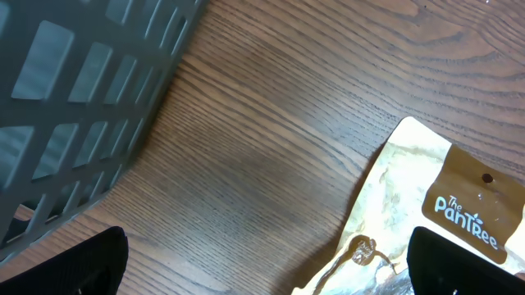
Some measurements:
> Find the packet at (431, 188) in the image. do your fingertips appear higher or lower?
Lower.
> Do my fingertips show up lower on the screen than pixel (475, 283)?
No.
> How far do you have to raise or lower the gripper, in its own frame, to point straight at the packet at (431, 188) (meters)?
0.044 meters down.
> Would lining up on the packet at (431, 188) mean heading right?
Yes.
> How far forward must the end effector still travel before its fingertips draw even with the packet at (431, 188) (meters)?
0.096 meters.
